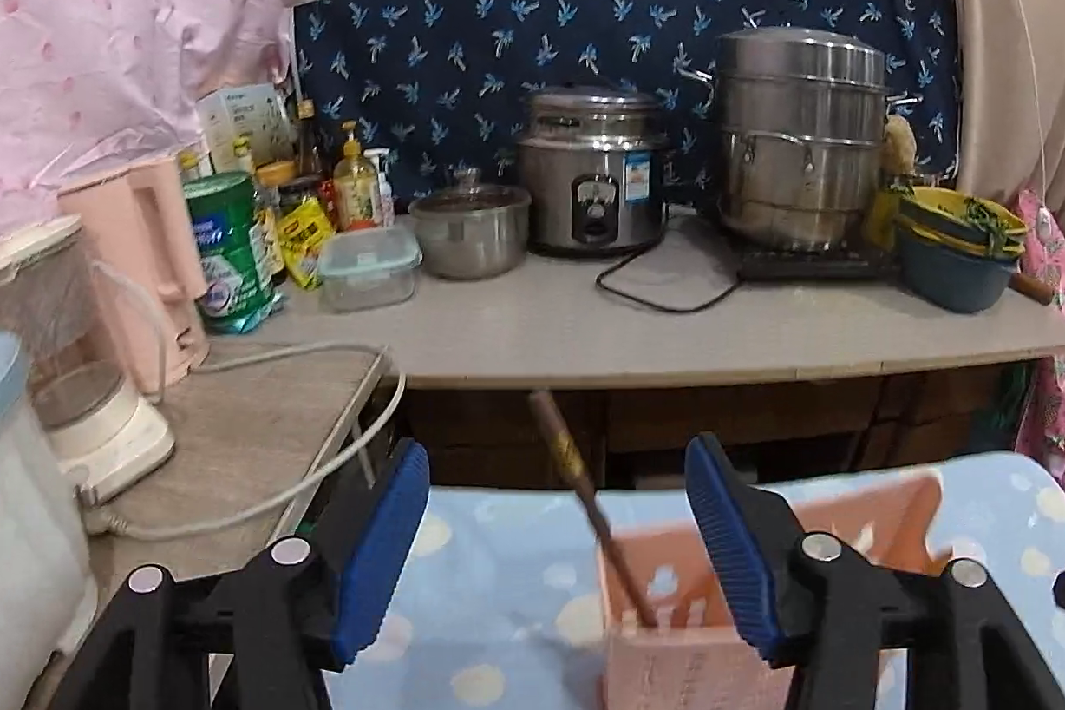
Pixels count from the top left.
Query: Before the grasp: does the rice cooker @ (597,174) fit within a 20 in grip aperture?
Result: Yes.
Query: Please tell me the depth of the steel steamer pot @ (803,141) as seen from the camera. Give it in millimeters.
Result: 652 mm.
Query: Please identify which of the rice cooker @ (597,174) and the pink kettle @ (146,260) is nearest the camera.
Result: The pink kettle.
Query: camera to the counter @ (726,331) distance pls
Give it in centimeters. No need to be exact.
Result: 63 cm.
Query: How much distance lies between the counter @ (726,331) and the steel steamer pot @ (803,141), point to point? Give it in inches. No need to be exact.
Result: 11 in.
